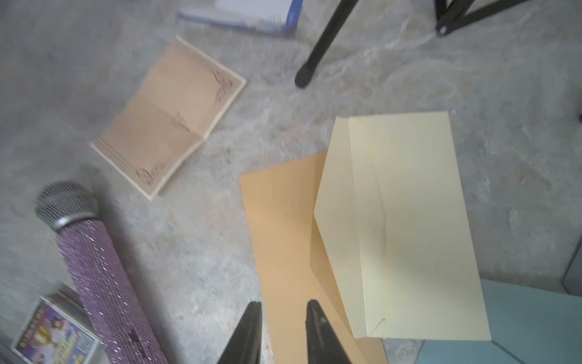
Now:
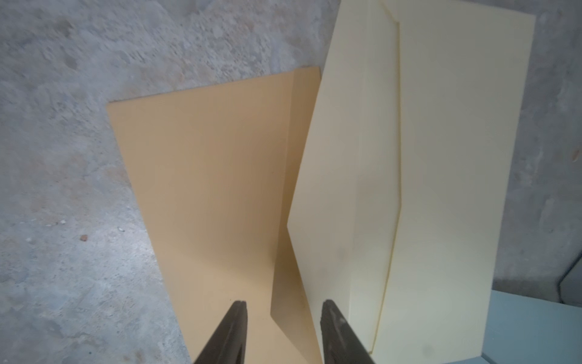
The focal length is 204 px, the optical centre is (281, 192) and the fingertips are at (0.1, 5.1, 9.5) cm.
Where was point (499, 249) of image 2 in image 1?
[477, 248]
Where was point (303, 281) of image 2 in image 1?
[329, 257]
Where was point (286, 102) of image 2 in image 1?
[313, 167]
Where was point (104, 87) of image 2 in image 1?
[239, 169]
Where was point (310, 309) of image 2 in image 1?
[333, 274]
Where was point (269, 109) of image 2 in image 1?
[306, 171]
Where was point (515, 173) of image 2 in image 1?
[471, 193]
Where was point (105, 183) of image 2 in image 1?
[234, 208]
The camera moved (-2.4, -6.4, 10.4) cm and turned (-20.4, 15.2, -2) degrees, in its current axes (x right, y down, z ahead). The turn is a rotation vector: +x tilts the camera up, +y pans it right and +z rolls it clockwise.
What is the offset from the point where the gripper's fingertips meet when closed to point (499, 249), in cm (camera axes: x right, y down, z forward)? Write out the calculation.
Same point in image 1: (477, 248)
Lens distortion: small
Without the rotation = (477, 248) rotated by (20.4, -15.2, 2) degrees = (388, 175)
Shift in x = 388 − 499 = -111 px
Pixels from centre = 388 − 281 = 107 px
Depth = (focal length × move right − pixels from centre × move ahead) / shift = (204 × (-2.4) − 107 × 10.4) / (-111) = (-489.6 − 1112.8) / (-111) = -1602.4 / (-111) = 14.4 cm
Right of the camera ≈ 15.4 cm
Down from the camera ≈ 3.7 cm
Offset = (right, down, depth) − fingertips = (15.4, 3.7, 14.4) − (0.1, 5.1, 9.5) = (15.3, -1.4, 4.9) cm
Would the fingertips close on that exact spot? no
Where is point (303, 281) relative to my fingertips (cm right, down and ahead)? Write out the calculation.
Same point in image 1: (329, 257)
Lens distortion: small
Without the rotation = (329, 257) rotated by (20.4, -15.2, 2) degrees = (272, 182)
Shift in y = 182 − 281 = -99 px
Pixels from centre = 182 − 192 = -10 px
Depth = (focal length × move down − pixels from centre × move ahead) / shift = (204 × (-6.4) − (-10) × 10.4) / (-99) = (-1305.6 − (-104)) / (-99) = -1201.6 / (-99) = 12.1 cm
Right of the camera ≈ 1.3 cm
Down from the camera ≈ 4.9 cm
Offset = (right, down, depth) − fingertips = (1.3, 4.9, 12.1) − (0.1, 5.1, 9.5) = (1.2, -0.2, 2.6) cm
Would the fingertips close on that exact spot? no
